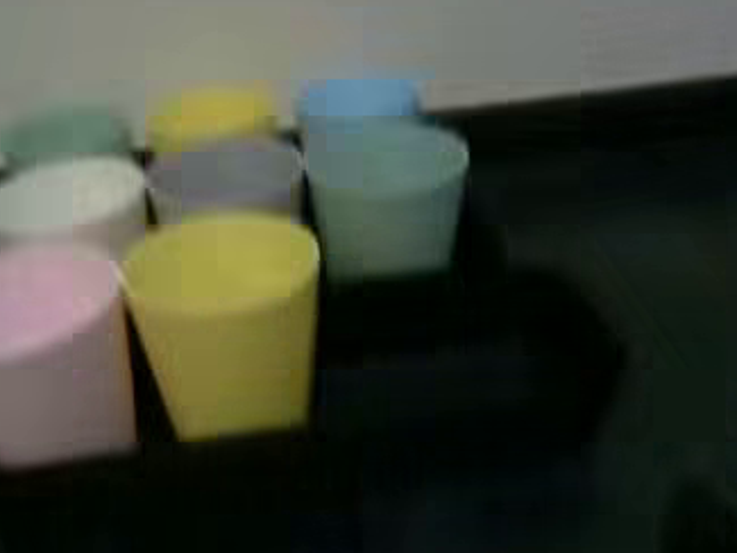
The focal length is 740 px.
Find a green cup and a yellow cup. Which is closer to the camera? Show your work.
Green cup: at (66, 132), depth ~ 48.5 cm
Yellow cup: at (223, 273), depth ~ 30.5 cm
Depths: 30.5 < 48.5
Closer: yellow cup
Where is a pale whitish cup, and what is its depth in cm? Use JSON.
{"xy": [71, 200], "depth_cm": 38.7}
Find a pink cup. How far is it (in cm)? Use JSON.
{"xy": [14, 316], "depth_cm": 30.3}
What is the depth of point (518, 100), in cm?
56.1
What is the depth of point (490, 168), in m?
0.552
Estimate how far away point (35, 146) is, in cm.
47.1
